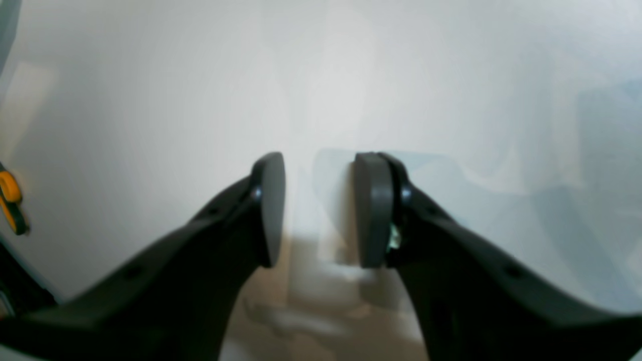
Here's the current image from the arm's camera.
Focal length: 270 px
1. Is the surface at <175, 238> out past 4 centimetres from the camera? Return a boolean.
true
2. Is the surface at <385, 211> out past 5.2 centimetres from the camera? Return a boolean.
true
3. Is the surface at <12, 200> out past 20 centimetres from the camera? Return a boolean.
true
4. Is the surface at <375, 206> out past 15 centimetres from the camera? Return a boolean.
false
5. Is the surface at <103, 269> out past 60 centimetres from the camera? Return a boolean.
false
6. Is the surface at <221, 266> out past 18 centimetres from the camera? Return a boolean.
false
